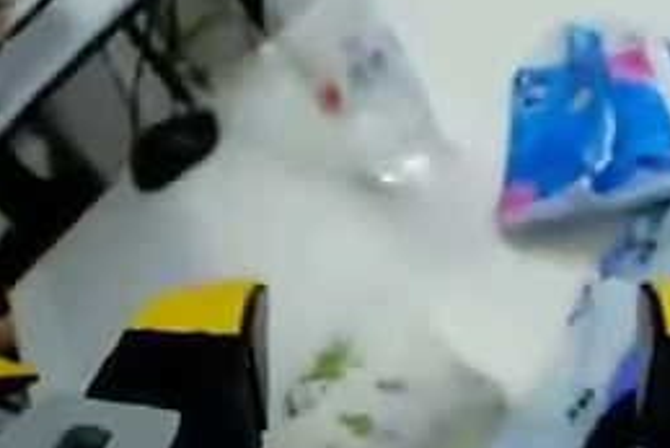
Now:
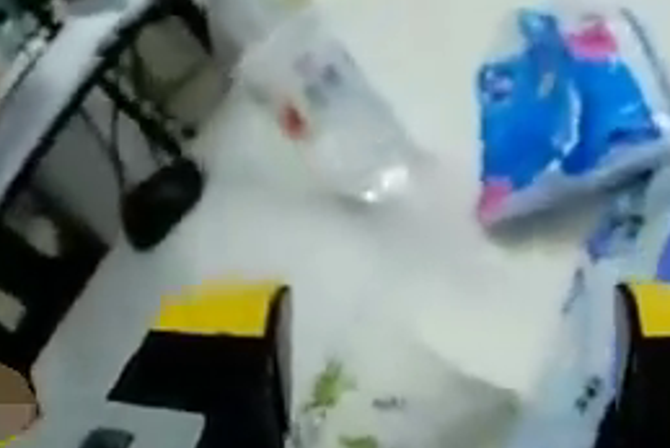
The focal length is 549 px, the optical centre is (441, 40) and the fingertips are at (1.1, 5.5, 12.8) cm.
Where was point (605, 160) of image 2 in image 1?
[631, 183]
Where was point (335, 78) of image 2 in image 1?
[380, 62]
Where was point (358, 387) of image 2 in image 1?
[364, 365]
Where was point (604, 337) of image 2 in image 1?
[606, 350]
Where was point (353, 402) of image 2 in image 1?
[356, 380]
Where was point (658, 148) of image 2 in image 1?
out of view
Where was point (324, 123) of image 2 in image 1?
[363, 103]
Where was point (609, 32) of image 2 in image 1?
[648, 58]
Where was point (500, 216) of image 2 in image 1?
[520, 220]
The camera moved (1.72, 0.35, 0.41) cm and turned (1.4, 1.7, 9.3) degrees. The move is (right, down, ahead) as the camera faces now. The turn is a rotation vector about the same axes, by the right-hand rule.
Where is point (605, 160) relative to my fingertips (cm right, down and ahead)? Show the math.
In image 1: (631, 183)
Lens distortion: too large to triangulate
Estimated depth ~ 23.4 cm
Right of the camera ~ 7.4 cm
Down from the camera ~ 5.4 cm
Offset = (right, down, depth) - fingertips = (7.4, 5.4, 23.4) - (1.1, 5.5, 12.8) = (6.3, -0.1, 10.6) cm
Between the fingers? no
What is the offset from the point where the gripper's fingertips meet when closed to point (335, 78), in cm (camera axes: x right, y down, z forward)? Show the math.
In image 1: (380, 62)
Lens distortion: small
With the camera's turn undone = (380, 62) rotated by (-1.4, -1.7, -9.3) degrees = (369, 86)
Shift in x = 369 - 335 = 34 px
Pixels from centre = 369 - 441 = -72 px
Depth = (focal length * move right - pixels from centre * move ahead) / shift = (549 * 1.72 - (-72) * 0.41) / 34 = (944.28 - (-29.52)) / 34 = 973.8 / 34 = 28.6 cm
Right of the camera = (x - centre x) * depth / focal length = (335 - 441) * 28.6 / 549 = -5.5 cm
Down from the camera = (y - centre y) * depth / focal length = (78 - 40) * 28.6 / 549 = 2.0 cm
Offset = (right, down, depth) - fingertips = (-5.5, 2.0, 28.6) - (1.1, 5.5, 12.8) = (-6.6, -3.5, 15.8) cm
Between the fingers? no
